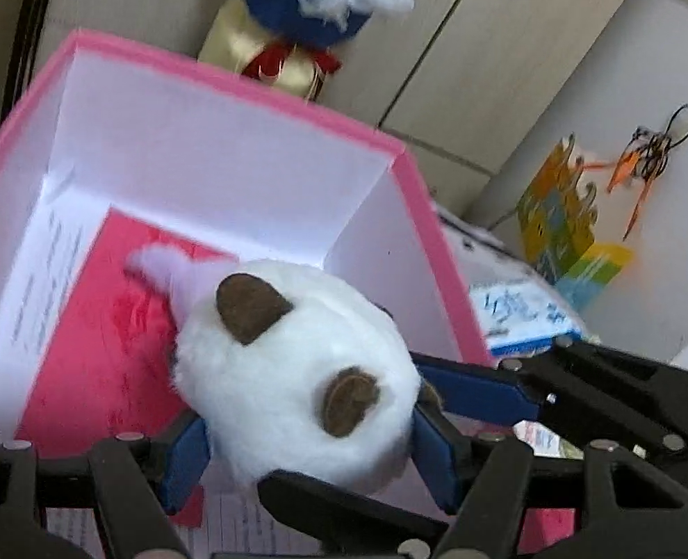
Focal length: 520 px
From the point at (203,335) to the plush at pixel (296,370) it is 2.8 cm.
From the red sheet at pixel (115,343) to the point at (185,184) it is 11.1 cm.
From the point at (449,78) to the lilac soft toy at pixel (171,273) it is 92.6 cm.
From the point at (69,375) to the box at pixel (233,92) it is 16.9 cm.
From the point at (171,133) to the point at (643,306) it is 81.0 cm.
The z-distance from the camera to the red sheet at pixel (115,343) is 23.9 cm.
